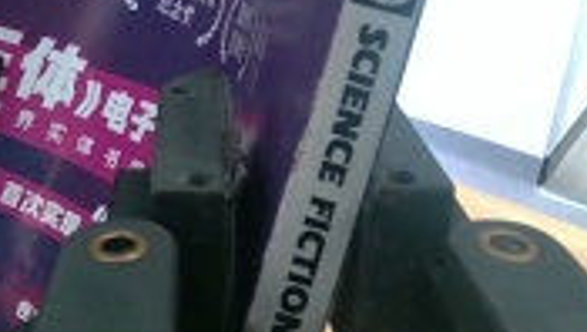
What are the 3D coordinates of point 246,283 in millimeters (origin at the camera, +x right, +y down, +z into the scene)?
(-5, 12, 80)

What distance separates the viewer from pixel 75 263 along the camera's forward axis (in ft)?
0.23

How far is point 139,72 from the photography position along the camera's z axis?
17.7 cm

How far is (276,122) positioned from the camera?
0.08m

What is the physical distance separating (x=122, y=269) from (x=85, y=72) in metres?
0.12

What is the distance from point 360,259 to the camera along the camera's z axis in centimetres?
7.8

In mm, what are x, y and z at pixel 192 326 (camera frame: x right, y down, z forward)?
(-11, 17, 79)

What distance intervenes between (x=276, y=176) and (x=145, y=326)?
2.3cm

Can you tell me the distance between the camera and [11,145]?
0.576ft

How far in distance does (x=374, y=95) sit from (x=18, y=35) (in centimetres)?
12.9

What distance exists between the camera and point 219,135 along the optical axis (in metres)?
0.09

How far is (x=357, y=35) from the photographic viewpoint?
70 mm

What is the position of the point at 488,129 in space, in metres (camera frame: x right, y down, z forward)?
(0.496, -0.102, 1.962)

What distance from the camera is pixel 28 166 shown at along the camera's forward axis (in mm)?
177

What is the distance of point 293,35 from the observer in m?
0.08
